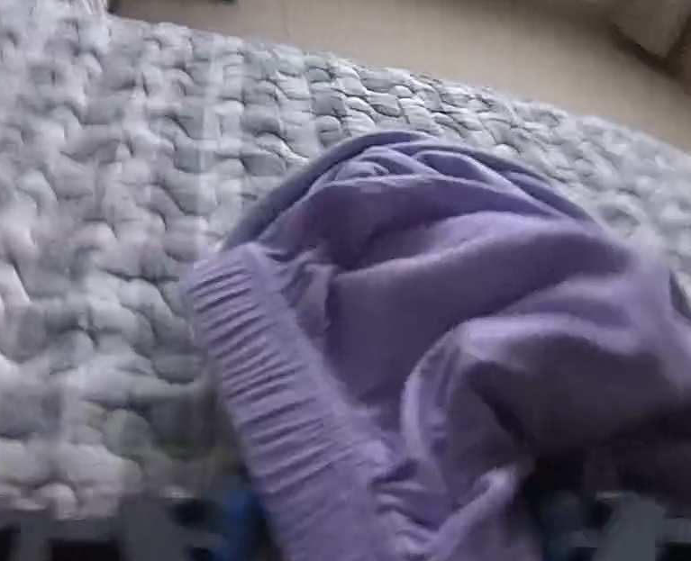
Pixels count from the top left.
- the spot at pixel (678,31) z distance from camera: 2055mm
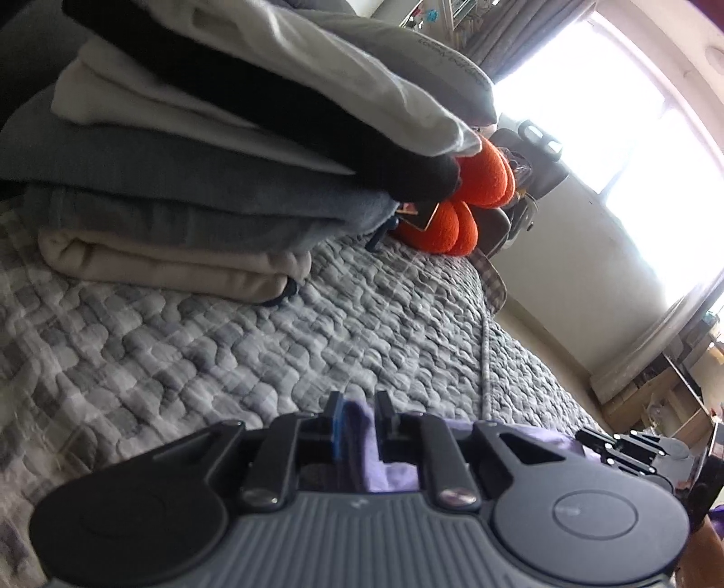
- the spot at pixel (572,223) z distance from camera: 1912mm
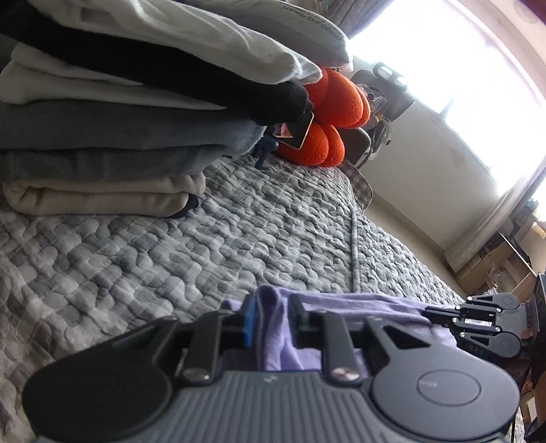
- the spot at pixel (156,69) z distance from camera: 104mm
